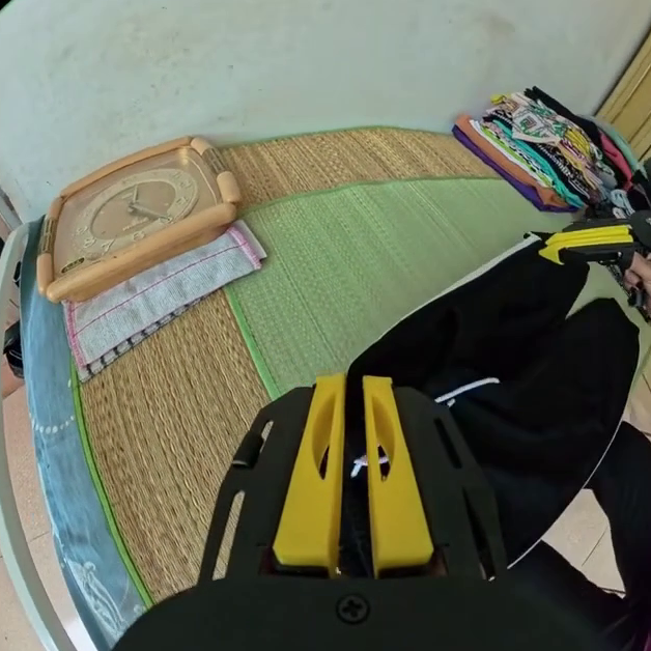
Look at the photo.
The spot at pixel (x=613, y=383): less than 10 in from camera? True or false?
False.
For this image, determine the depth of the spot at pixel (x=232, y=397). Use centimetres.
41.9 cm.
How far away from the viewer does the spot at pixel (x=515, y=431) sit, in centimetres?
39.4 cm.
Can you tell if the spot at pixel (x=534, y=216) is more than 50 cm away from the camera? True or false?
True.
